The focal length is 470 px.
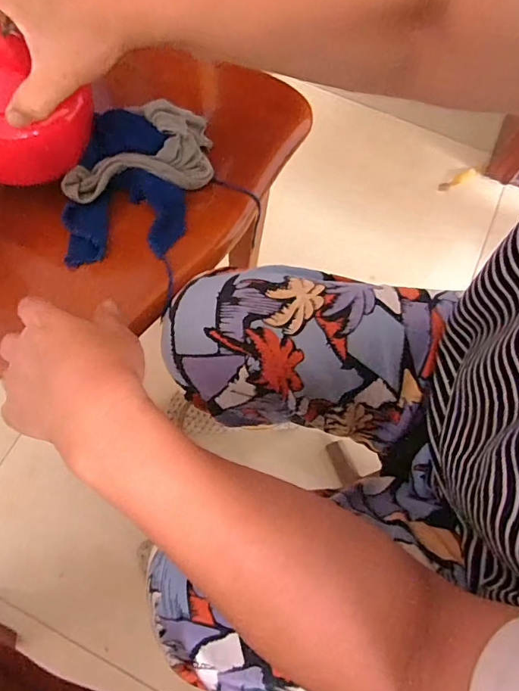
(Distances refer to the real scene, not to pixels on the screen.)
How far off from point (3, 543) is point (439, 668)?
2.251 ft

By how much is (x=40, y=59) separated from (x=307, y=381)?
0.30 meters

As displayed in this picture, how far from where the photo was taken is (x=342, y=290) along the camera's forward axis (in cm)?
39.7

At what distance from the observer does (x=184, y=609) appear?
0.886ft

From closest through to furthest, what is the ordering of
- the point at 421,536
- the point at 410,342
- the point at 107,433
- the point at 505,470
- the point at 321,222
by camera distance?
the point at 107,433 → the point at 505,470 → the point at 421,536 → the point at 410,342 → the point at 321,222

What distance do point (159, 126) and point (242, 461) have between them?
50.3 centimetres

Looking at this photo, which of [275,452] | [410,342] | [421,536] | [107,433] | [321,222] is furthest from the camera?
[321,222]

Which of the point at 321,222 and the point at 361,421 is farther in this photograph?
the point at 321,222

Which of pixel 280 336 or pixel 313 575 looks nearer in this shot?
pixel 313 575

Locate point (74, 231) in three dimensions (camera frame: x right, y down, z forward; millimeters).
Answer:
(-162, -99, 398)

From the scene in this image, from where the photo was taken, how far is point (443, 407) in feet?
1.32

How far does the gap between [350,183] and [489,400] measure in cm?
75.1

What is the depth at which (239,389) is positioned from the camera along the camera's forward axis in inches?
14.40

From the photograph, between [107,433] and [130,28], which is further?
[130,28]

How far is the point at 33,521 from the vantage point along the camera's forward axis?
2.336 ft

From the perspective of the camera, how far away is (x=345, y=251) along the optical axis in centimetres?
97.3

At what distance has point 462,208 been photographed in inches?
40.13

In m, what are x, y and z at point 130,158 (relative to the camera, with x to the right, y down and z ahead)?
(-0.113, -0.164, 0.403)

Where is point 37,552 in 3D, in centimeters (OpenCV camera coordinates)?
(-34.8, 32.4, 69.9)

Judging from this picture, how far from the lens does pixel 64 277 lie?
403 millimetres

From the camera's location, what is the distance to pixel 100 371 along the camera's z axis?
0.758 feet

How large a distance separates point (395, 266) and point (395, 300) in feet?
1.95

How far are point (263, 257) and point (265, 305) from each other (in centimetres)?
61.0
